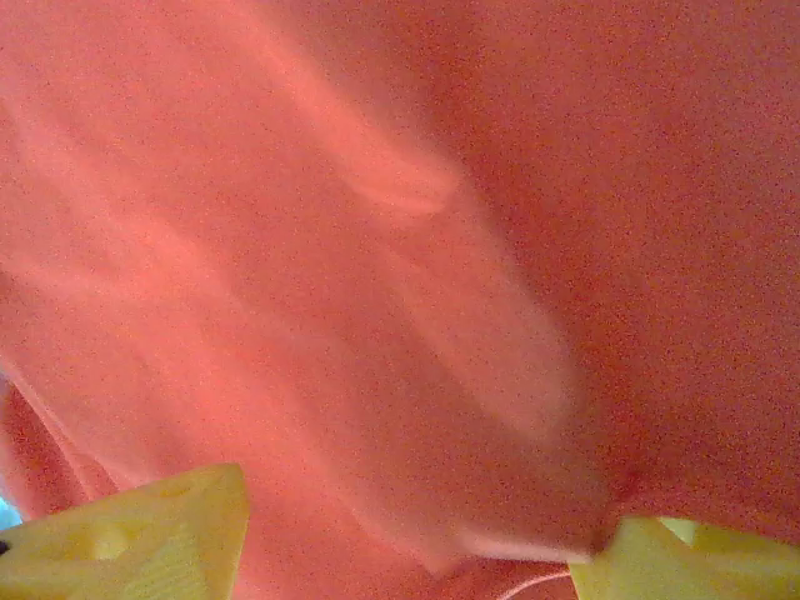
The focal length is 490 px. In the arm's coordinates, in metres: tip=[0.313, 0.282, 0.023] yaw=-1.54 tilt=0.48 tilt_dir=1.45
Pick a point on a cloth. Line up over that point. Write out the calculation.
Cloth: pixel (445, 265)
Going straight down, the gripper lands at: (411, 473)
Error right in the picture: about 0.004 m
Error up in the picture: about 0.042 m
Picture right, in the arm's axes = (cos(yaw), sin(yaw)) = (cos(-1.54), sin(-1.54)) = (0.031, -1.000)
Picture up, in the arm's axes = (-sin(yaw), cos(yaw)) = (1.000, 0.031)
Move = error right * picture right + error up * picture up = 0.004 * (0.031, -1.000) + 0.042 * (1.000, 0.031) = (0.042, -0.003) m
Goal = tip + move = (0.313, 0.282) + (0.042, -0.003) = (0.355, 0.279) m
Length of the move = sqrt(0.042^2 + (-0.003)^2) = 0.042 m
Lined up before moving (within 0.02 m)? 0.042 >= 0.02, so no
